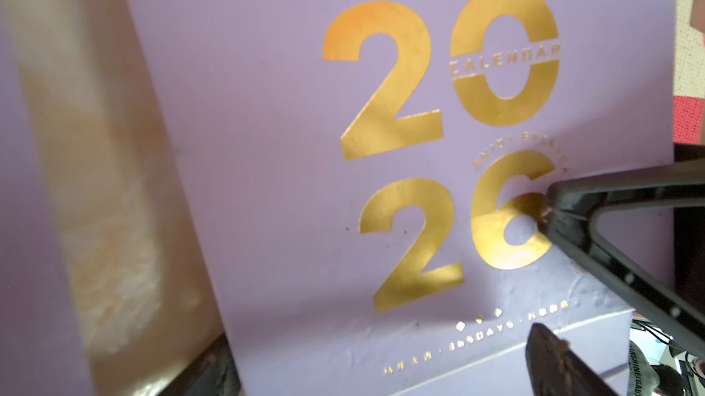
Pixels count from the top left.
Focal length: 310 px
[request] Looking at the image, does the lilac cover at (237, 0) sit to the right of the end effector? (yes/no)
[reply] no
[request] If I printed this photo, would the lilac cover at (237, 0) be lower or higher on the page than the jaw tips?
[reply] higher
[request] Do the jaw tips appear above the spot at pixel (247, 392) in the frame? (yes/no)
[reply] yes
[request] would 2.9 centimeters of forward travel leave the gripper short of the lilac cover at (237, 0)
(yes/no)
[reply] no
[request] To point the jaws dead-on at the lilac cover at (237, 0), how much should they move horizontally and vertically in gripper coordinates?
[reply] 3.1 centimeters left, 8.8 centimeters up
